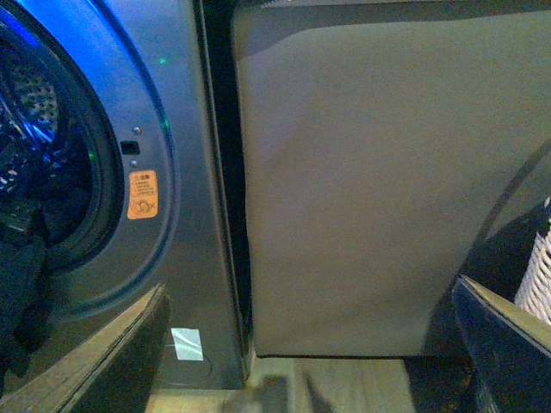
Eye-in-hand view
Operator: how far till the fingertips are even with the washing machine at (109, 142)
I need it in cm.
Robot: 28.4
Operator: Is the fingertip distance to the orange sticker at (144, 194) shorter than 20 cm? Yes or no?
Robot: no
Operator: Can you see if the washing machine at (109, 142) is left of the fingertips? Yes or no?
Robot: yes
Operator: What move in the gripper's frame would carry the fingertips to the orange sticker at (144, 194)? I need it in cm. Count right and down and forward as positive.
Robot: (-16.4, 11.5, 28.2)
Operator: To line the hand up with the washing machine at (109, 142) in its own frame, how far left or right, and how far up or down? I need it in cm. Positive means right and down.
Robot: (-19.1, 5.2)
